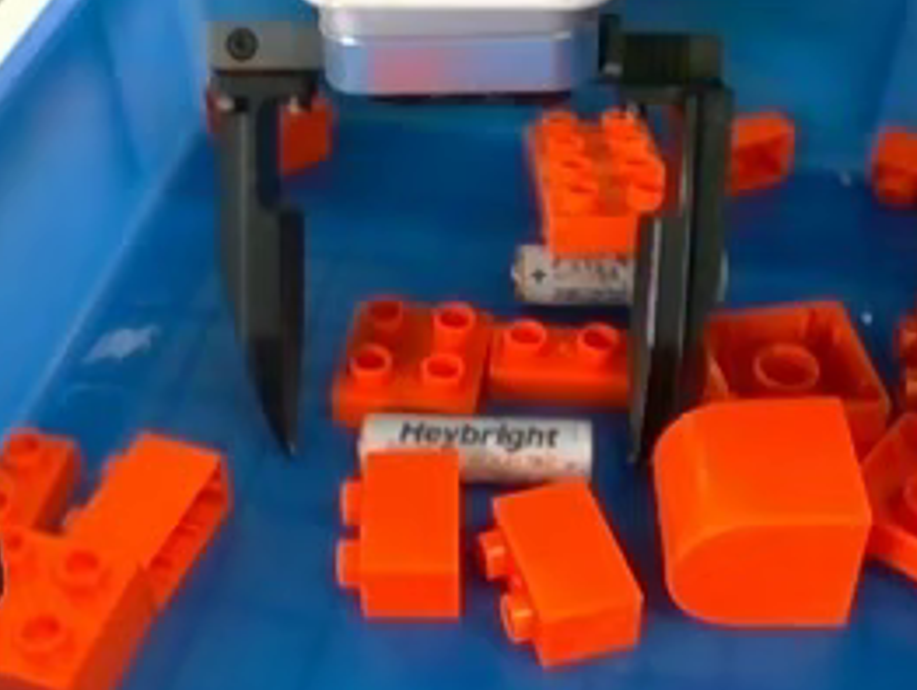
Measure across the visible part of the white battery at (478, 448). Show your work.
Physical size ≈ 4.3 cm
Opposite edges: (361, 446), (592, 451)
Size in pixels = √((592 - 361)² + (451 - 446)²) = 231 px
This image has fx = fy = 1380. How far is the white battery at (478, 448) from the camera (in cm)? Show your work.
Depth = focal length × physical size / size in pixels = 1380 × 4.3 / 231 = 25.7 cm
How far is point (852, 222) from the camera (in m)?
0.317
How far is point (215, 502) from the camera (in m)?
0.266
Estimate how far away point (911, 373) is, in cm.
27.0
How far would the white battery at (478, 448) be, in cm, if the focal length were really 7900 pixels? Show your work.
Depth = focal length × physical size / size in pixels = 7900 × 4.3 / 231 = 147.1 cm
